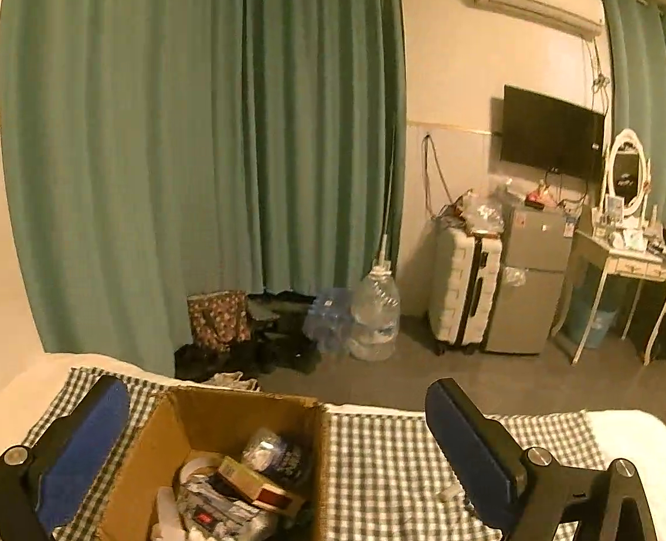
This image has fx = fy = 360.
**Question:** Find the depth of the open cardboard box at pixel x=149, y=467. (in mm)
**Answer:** 369 mm.

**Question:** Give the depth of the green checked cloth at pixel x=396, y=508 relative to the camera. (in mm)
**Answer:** 437 mm.

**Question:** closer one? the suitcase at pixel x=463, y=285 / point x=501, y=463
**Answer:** Point x=501, y=463.

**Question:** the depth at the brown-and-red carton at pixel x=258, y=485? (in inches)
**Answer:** 14.3 in.

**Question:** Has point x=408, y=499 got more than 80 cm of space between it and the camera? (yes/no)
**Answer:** No.

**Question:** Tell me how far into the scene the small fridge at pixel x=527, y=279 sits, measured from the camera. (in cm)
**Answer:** 165.2 cm.

